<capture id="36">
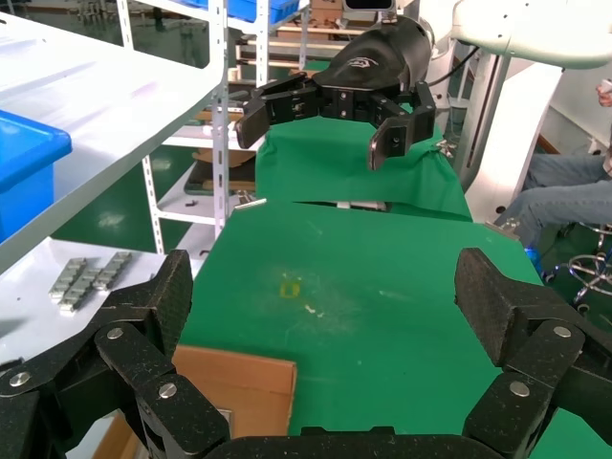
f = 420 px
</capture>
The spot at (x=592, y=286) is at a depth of 2.08 m.
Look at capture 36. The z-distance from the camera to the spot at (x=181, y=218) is 1.73 m.
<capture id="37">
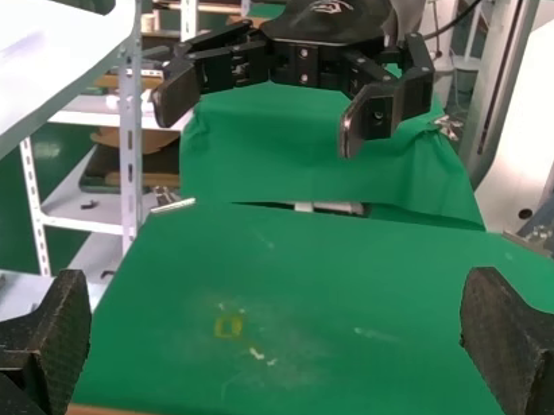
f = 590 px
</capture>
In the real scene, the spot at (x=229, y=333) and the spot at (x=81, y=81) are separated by 0.32 m, point to point.
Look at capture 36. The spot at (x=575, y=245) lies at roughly 2.47 m from the camera.
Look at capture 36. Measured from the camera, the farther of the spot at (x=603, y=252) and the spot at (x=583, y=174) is the spot at (x=603, y=252).
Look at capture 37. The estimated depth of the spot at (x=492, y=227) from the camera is 2.08 m.
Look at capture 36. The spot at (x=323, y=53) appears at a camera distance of 2.59 m.
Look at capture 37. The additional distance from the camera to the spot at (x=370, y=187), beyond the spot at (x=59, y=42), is 0.80 m.
